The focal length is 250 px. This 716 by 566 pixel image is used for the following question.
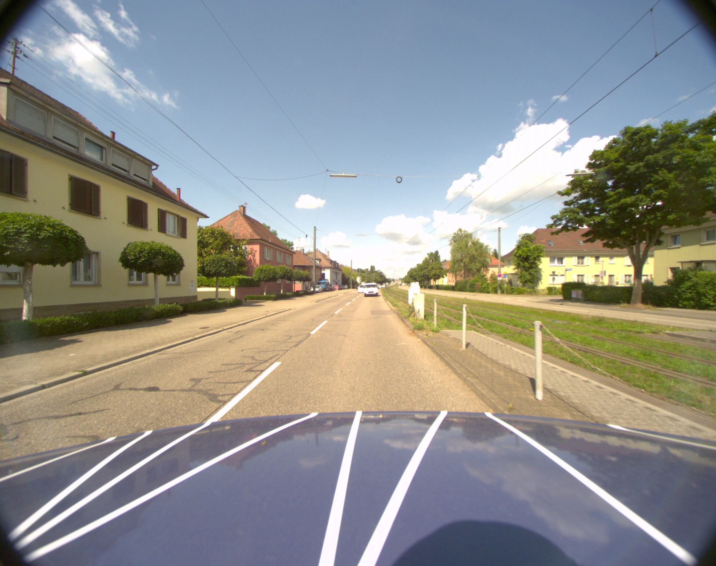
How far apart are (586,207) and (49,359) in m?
28.2

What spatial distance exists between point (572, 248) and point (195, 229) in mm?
48802

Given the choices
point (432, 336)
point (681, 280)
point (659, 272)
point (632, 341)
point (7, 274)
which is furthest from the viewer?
point (659, 272)

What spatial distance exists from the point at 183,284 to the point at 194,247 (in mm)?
2895

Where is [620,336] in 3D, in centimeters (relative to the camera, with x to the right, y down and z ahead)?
(876, 169, 842)

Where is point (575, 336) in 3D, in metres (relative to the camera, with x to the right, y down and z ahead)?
(7.43, 1.73, 8.66)

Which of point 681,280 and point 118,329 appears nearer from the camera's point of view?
point 118,329

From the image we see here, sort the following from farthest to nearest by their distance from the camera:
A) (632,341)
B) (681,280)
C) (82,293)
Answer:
(681,280) → (82,293) → (632,341)

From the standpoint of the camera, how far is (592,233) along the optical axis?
67.5 ft

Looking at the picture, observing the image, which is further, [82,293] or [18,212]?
[82,293]

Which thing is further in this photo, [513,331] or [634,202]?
[634,202]

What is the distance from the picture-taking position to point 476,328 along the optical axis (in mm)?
9630

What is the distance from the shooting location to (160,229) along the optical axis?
15.1 meters

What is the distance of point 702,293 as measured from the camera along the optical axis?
50.8 feet

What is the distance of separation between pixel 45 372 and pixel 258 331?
16.7 ft

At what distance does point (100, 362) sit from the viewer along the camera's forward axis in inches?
221

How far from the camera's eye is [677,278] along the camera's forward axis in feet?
54.7

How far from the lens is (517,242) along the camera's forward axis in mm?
36788

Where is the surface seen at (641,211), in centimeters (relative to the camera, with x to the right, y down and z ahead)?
(1699, -445, 1515)

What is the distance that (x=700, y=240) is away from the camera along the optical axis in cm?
1986

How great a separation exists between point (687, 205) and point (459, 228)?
46.9 metres

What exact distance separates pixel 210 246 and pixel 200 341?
19937mm

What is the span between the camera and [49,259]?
7.23 m
